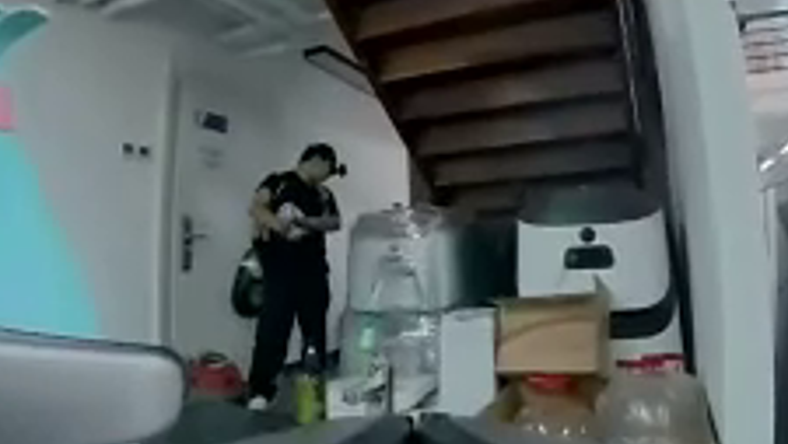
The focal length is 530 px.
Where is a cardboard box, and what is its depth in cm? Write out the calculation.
Location: (551, 337)
Edges: (499, 333), (607, 333)
Span in the image = 607 - 499 = 108 px
Actual span ≈ 31.5 cm
Depth = focal length × actual span / span in the image = 530 × 31.5 / 108 = 154.6 cm
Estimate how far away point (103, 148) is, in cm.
256.9
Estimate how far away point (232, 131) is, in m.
3.360
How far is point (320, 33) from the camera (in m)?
3.352
